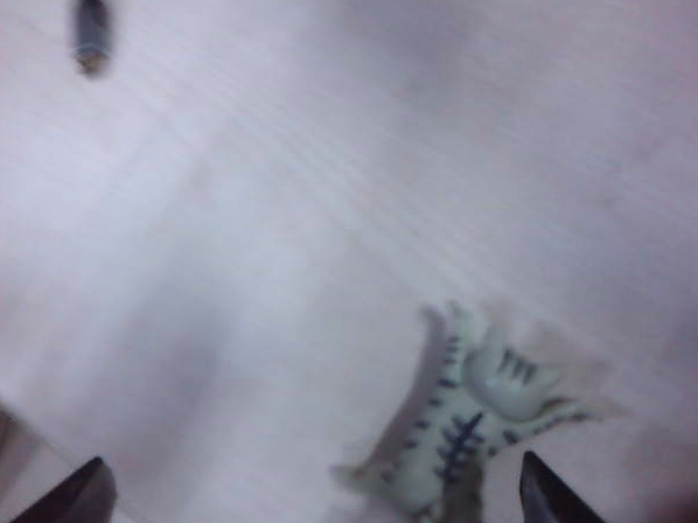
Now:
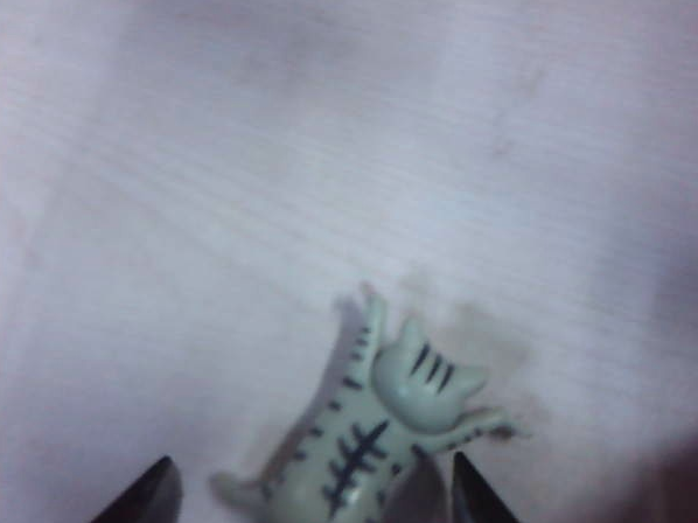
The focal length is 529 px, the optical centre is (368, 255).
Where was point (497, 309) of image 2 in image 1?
[573, 335]
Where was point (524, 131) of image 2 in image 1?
[632, 188]
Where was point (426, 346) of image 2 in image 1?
[508, 350]
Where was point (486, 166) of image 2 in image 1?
[590, 211]
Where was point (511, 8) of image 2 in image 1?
[644, 80]
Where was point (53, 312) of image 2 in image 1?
[212, 253]
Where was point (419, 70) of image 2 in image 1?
[549, 118]
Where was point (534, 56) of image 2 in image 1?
[655, 125]
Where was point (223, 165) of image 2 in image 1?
[366, 166]
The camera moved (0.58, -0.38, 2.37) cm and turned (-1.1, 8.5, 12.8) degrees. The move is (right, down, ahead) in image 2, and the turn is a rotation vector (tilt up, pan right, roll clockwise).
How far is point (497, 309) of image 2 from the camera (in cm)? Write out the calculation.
Match in image 1: (573, 335)
Lens distortion: small
Corrected for the turn = (573, 335) rotated by (1.1, -8.5, -12.8) degrees = (498, 285)
Shift in y = 285 - 309 = -24 px
Pixels from centre = 285 - 255 = 30 px
Depth = (focal length · move down - pixels from centre · move ahead) / shift = (529 · (-0.38) - 30 · 2.37) / (-24) = (-201.02 - 71.1) / (-24) = -272.12 / (-24) = 11.3 cm
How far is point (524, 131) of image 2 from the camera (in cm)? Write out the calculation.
Match in image 1: (632, 188)
Lens distortion: small
Corrected for the turn = (632, 188) rotated by (1.1, -8.5, -12.8) degrees = (521, 136)
Shift in y = 136 - 131 = 5 px, too small to triangulate
Estimated depth ≈ 11.9 cm
